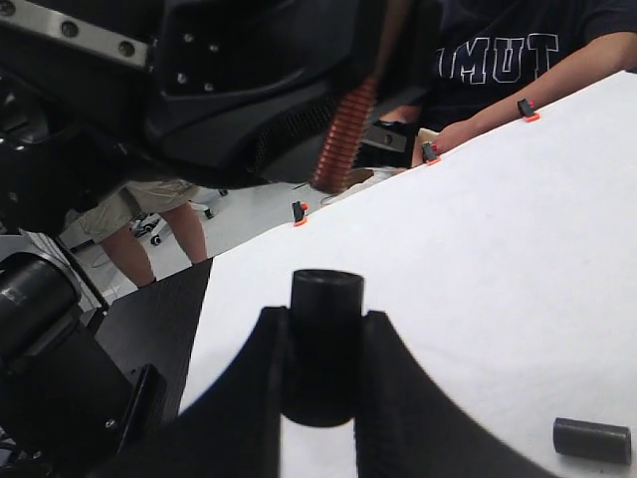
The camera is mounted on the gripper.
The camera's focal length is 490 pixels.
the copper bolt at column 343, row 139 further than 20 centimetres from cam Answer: No.
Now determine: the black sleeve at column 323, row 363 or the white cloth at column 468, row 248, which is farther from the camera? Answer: The white cloth.
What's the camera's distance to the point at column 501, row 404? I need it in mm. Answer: 295 millimetres.
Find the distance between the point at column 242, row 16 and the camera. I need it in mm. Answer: 114 millimetres.
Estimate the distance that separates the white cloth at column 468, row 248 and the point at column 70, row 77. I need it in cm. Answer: 37.8 centimetres.
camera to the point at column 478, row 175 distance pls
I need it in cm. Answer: 54.8 centimetres.
